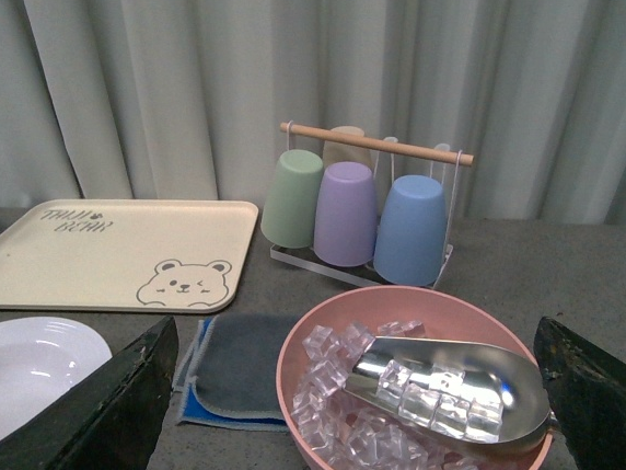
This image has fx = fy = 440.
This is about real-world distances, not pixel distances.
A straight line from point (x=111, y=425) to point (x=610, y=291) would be 64.5cm long.
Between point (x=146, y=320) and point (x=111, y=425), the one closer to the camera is point (x=111, y=425).
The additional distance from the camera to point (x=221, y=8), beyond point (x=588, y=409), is 50.1cm.
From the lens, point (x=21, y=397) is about 42.1cm away.
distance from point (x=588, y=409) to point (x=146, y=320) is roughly 50.9cm
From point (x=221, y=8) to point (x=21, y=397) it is 51.9cm.
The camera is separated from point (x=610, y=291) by 56.1cm.
